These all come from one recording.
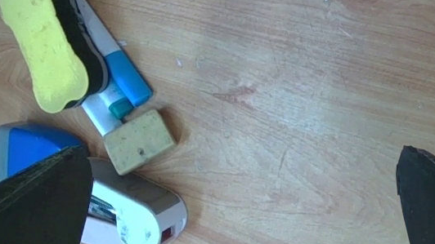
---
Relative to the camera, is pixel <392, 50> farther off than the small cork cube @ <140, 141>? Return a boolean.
false
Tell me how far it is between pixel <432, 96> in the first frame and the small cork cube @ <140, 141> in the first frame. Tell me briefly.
Best guess: 5.5 in.
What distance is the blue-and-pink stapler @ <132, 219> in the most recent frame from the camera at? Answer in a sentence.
It's roughly 10.4 in from the lens.
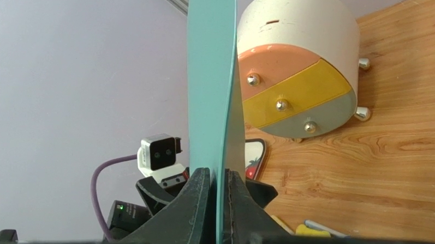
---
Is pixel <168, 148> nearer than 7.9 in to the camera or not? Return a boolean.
false
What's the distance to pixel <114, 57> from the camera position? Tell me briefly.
Approximately 37.3 in.
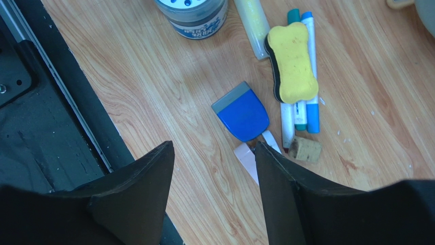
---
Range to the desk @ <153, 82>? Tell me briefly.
Looks like 9.5 in.
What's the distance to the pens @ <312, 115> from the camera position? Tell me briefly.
Depth: 8.7 in.
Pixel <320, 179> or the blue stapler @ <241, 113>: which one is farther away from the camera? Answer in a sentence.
The blue stapler @ <241, 113> is the more distant one.
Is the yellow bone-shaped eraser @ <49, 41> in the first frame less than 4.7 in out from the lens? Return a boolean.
false
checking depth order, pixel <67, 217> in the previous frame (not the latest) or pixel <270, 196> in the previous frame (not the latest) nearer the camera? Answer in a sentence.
Pixel <270, 196> in the previous frame (not the latest) is the nearer one.
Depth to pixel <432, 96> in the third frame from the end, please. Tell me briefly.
Around 8.6 in.
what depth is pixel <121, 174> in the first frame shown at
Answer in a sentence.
It's roughly 10.6 in from the lens.
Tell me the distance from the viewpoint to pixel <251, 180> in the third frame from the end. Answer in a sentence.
Pixel <251, 180> in the third frame from the end sits about 10.3 in away.
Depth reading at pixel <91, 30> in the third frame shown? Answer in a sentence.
That's 9.6 in.
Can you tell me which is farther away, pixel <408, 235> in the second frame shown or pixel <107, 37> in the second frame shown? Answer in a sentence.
That would be pixel <107, 37> in the second frame shown.
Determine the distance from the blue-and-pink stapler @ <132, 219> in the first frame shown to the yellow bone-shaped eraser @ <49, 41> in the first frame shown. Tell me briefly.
Somewhere around 3.9 in.
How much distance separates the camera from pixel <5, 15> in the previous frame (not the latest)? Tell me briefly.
Close to 32.4 in.
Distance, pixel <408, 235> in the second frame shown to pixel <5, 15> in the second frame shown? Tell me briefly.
Roughly 36.5 in.
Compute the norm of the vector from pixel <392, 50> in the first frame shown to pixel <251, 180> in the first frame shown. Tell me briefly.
Straight line: 3.6 in.
